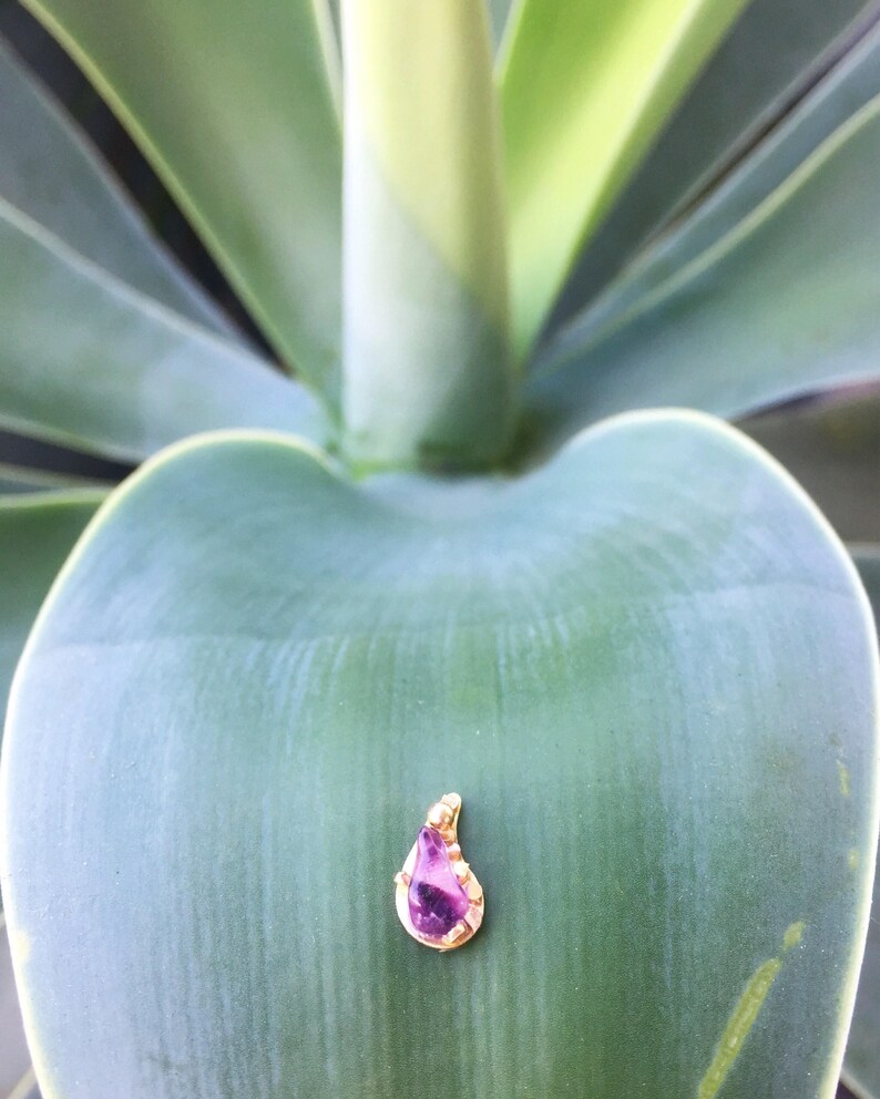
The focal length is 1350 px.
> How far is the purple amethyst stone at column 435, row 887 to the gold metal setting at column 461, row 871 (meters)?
~0.005 meters.
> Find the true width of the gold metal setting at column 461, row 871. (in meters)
~0.012 meters.
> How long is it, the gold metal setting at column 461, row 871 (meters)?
~0.022 meters.
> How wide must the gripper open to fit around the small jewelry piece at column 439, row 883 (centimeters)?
~1.2 centimeters.
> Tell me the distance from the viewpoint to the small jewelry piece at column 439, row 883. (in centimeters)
~18.9 centimeters.
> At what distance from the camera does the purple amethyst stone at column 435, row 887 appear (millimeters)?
~188 millimeters.
